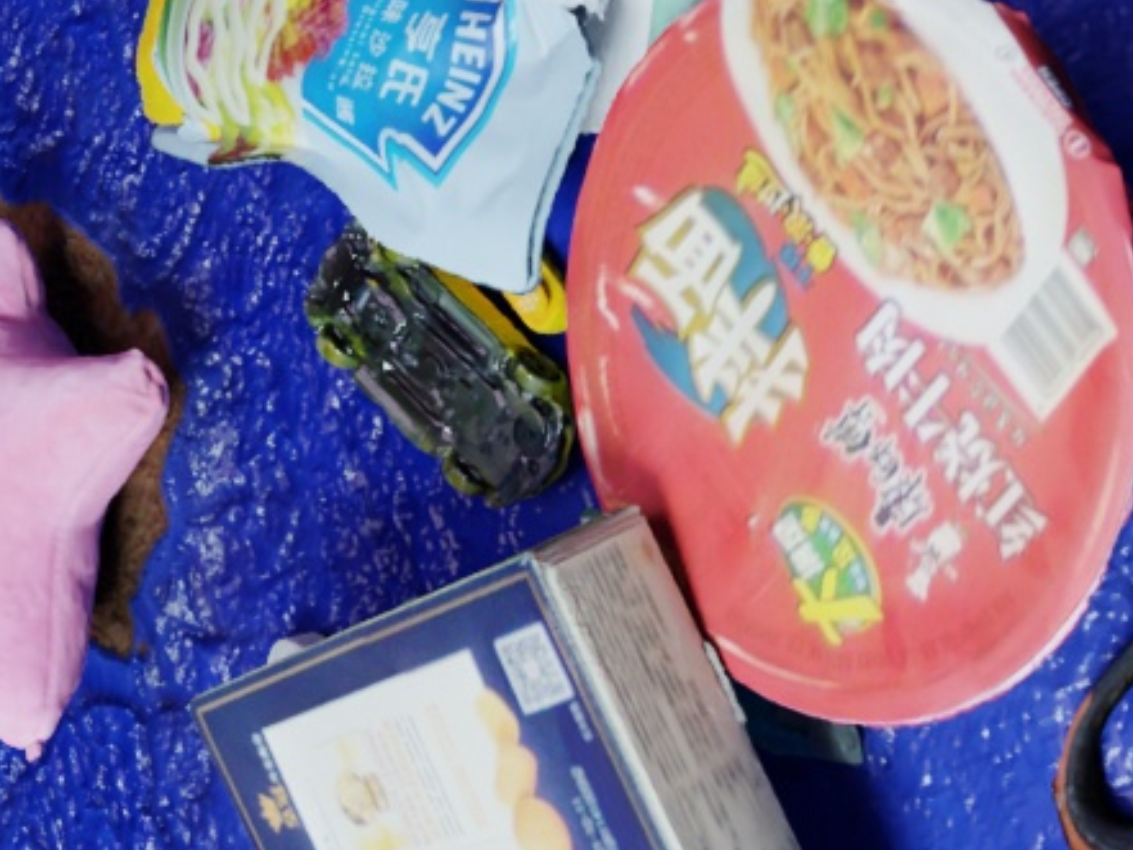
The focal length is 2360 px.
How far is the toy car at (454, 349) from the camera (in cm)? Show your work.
Edges: (329, 246), (561, 478)
Physical size: about 10.1 cm
Size in pixels = sqrt((561 - 329)^2 + (478 - 246)^2) = 328 px
Depth = focal length * physical size / size in pixels = 2360 * 10.1 / 328 = 72.7 cm
